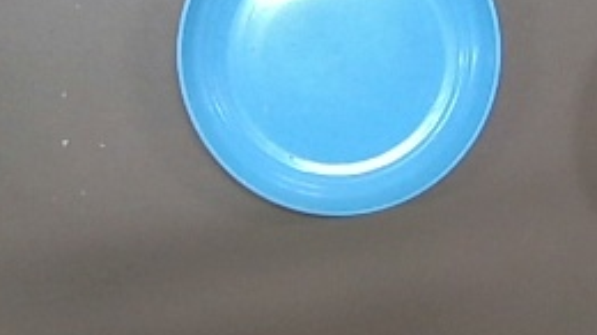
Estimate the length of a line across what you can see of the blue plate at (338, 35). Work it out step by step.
Real size ≈ 19.8 cm
Edge pixels: (177, 52), (499, 52)
Size in pixels = 499 − 177 = 322 px
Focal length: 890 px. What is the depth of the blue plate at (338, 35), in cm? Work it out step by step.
Depth = focal length × real size ÷ size in pixels = 890 × 19.8 ÷ 322 = 54.7 cm
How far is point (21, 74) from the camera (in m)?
0.55
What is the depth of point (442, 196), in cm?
58.6
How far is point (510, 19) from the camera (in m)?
0.57
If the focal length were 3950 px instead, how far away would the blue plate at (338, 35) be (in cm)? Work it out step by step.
Depth = focal length × real size ÷ size in pixels = 3950 × 19.8 ÷ 322 = 242.9 cm
